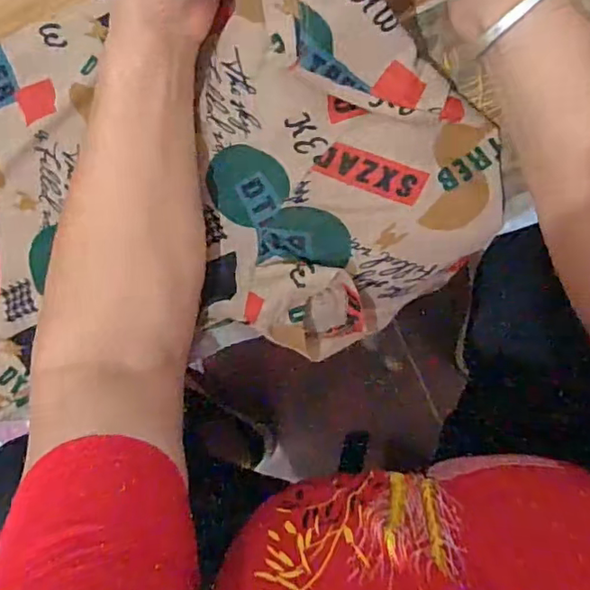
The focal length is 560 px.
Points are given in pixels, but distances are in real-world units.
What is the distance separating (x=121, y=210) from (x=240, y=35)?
122 millimetres

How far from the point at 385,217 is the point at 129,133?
0.162m

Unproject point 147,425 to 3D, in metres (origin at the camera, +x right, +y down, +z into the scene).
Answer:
(-0.090, 0.076, 0.336)

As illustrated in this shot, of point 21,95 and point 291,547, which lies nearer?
point 291,547

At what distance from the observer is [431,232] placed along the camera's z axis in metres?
0.348

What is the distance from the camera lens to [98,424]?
12.64 inches

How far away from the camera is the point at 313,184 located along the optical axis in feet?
1.121

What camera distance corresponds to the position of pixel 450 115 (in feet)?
1.103

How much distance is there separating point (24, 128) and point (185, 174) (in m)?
0.126

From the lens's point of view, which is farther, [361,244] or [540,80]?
[361,244]

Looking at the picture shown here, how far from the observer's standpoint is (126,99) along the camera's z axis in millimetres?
295

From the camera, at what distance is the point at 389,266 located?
0.356 m

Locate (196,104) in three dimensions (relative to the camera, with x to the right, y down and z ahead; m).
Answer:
(-0.062, -0.121, 0.337)

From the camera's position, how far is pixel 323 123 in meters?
0.336

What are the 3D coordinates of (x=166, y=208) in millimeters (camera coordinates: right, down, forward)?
(-78, -53, 325)

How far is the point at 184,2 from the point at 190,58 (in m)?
0.034

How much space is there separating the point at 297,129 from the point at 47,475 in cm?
23.4

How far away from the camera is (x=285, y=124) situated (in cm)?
32.8

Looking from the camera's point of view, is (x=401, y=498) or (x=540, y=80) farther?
(x=401, y=498)

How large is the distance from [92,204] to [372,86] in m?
0.178

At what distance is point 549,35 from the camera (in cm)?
27.5
